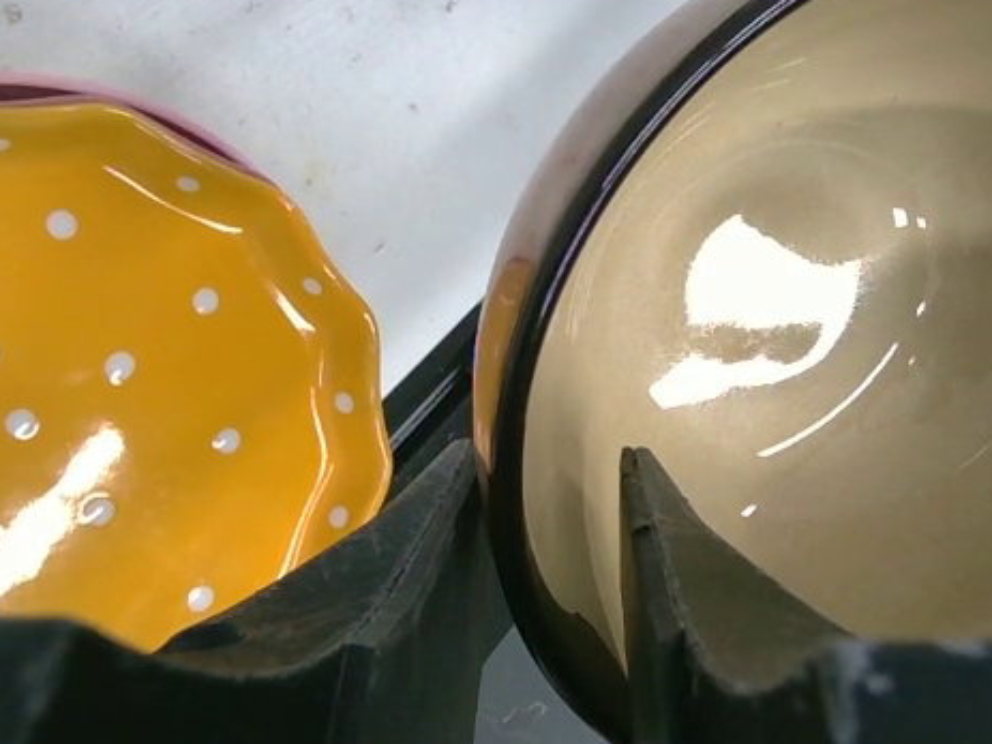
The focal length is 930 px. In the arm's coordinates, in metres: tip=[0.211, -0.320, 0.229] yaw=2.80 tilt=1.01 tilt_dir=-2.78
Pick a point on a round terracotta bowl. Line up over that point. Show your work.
Round terracotta bowl: pixel (920, 200)
Spot straight below the gripper: (106, 296)
Offset right in the image ~ 0.055 m
Offset up in the image ~ 0.039 m
Image right, in the arm's axes = (cos(yaw), sin(yaw)) = (cos(2.80), sin(2.80)) = (-0.942, 0.335)
Image up, in the arm's axes = (-sin(yaw), cos(yaw)) = (-0.335, -0.942)
Move = offset right * image right + offset up * image up = 0.055 * (-0.942, 0.335) + 0.039 * (-0.335, -0.942) = (-0.065, -0.018) m
Target = tip + move = (0.211, -0.320) + (-0.065, -0.018) = (0.146, -0.338) m
Distance to move = sqrt((-0.065)**2 + (-0.018)**2) = 0.067 m
Lined up already (within 0.02 m)? 0.067 >= 0.02, so no
